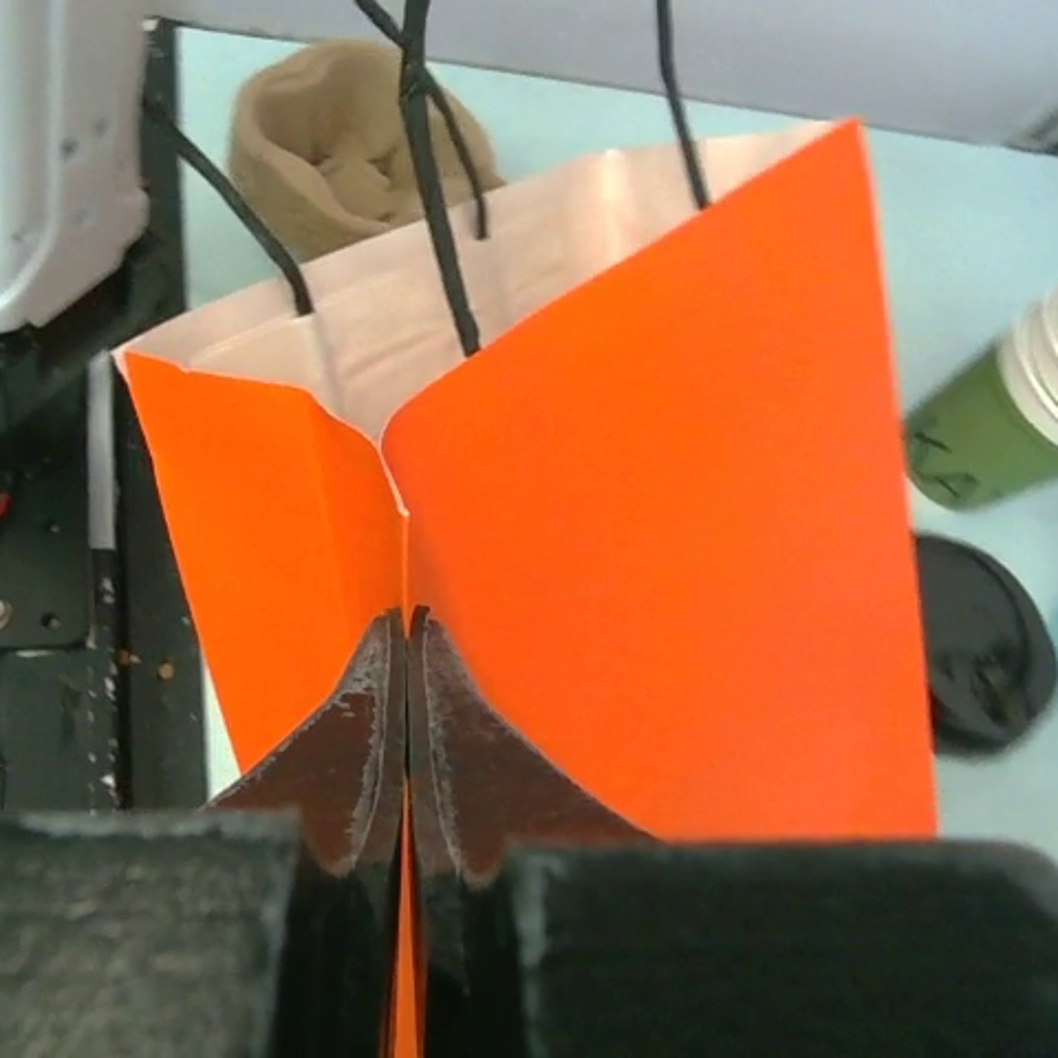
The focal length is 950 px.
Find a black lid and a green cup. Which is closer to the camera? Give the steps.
Black lid: at (981, 622), depth ≈ 36.3 cm
Green cup: at (981, 457), depth ≈ 48.2 cm
Comparison: 36.3 < 48.2
Closer to the camera: black lid
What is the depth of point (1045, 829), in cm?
47.5
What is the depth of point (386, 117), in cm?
46.0
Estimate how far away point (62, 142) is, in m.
0.21
